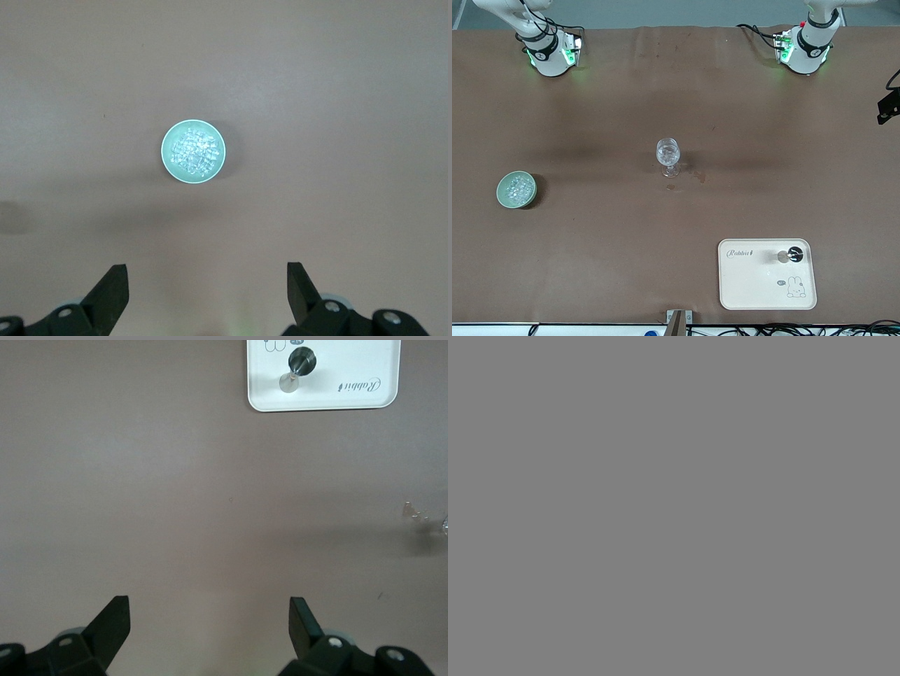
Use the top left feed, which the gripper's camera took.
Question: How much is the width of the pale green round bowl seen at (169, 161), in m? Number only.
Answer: 0.136

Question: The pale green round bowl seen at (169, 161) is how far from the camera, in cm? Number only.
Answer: 58.6

